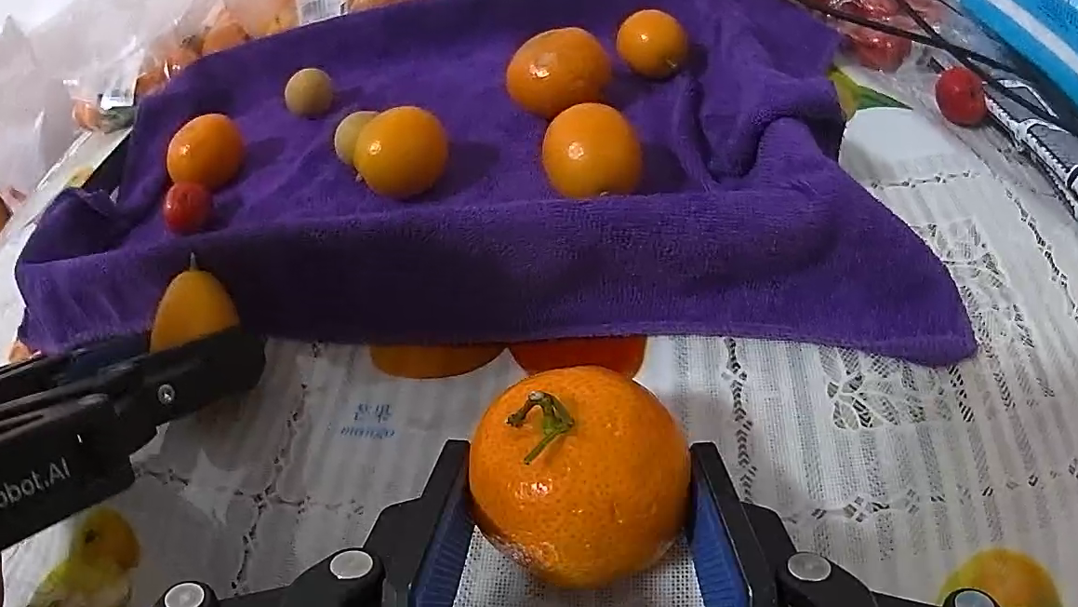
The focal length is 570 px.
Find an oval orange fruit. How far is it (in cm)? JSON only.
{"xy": [577, 452], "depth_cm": 9.3}
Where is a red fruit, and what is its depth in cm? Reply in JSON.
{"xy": [959, 87], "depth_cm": 20.5}
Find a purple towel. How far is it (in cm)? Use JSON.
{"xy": [747, 235], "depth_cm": 13.0}
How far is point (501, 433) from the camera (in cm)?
10.0
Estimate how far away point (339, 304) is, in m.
0.16
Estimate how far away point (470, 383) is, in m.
0.15
